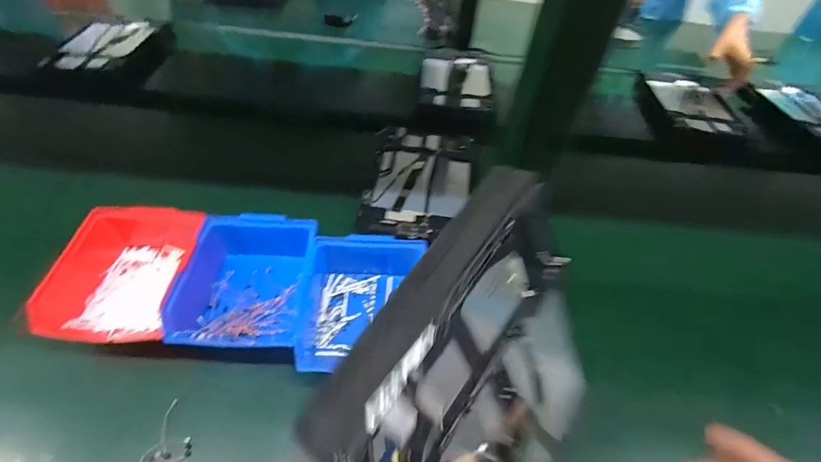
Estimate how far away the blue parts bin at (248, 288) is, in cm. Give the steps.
Edges: (163, 305), (298, 305)
True span ≈ 14.6 cm
Span in the image = 298 − 163 = 135 px
Focal length ≈ 390 px
Depth = focal length × true span ÷ span in the image = 390 × 14.6 ÷ 135 = 42.2 cm
